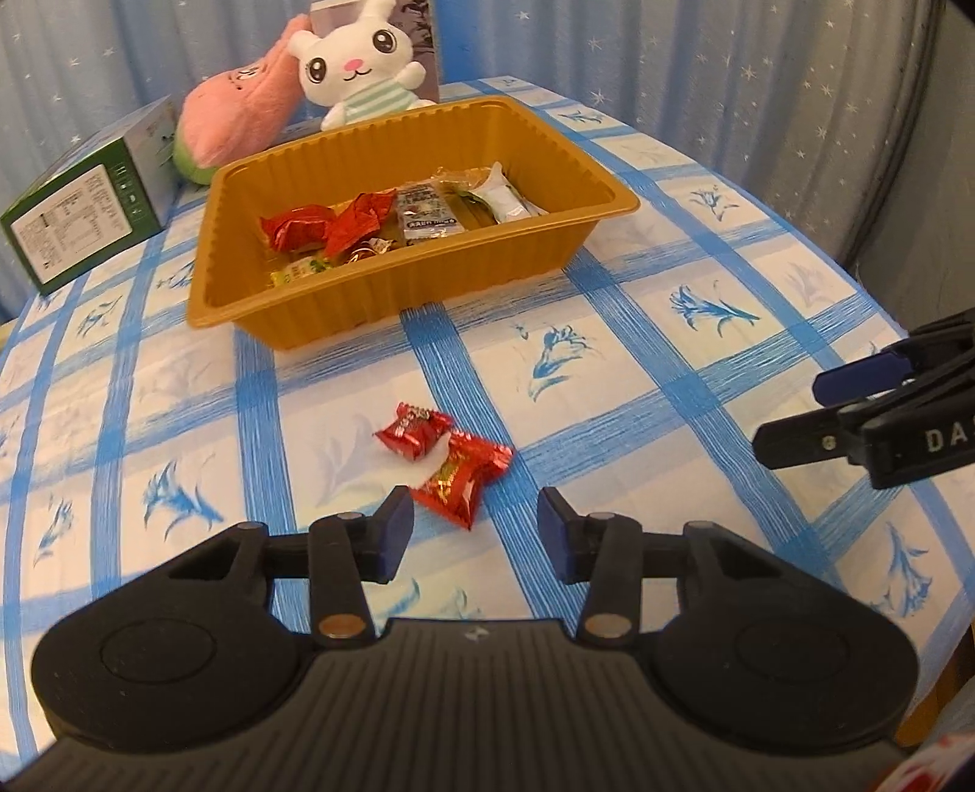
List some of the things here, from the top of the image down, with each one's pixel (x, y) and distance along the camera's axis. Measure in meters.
1. white plush rabbit: [364, 68], 0.364 m
2. pink plush toy: [232, 116], 0.390 m
3. clear plastic packet: [424, 214], 0.315 m
4. red candy: [365, 215], 0.299 m
5. red candy: [306, 227], 0.311 m
6. orange plastic basket: [234, 262], 0.272 m
7. red candy: [415, 431], 0.213 m
8. red candy: [454, 492], 0.194 m

